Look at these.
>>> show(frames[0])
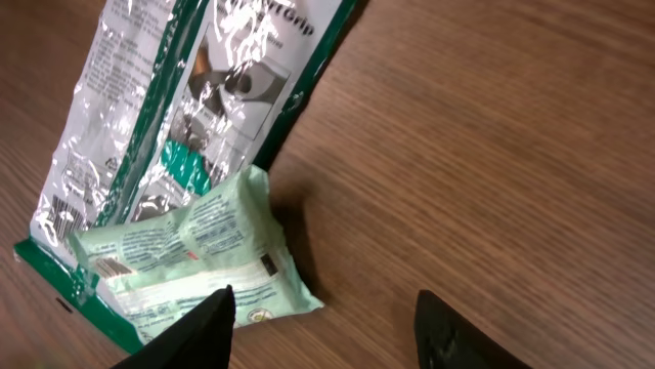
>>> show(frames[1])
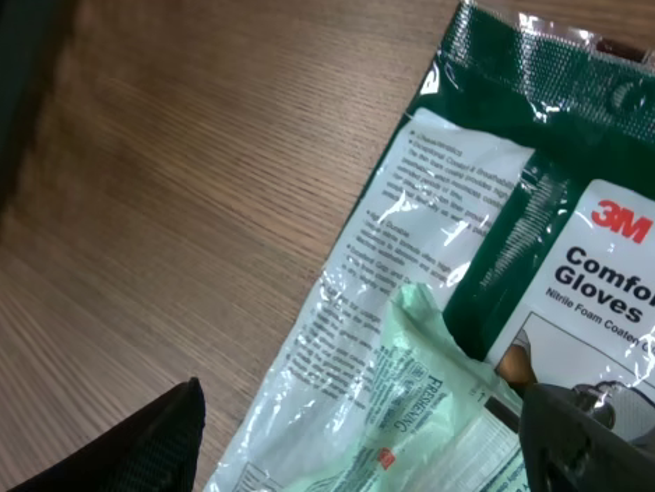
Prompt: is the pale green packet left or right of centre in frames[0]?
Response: left

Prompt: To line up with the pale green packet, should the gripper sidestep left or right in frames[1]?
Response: right

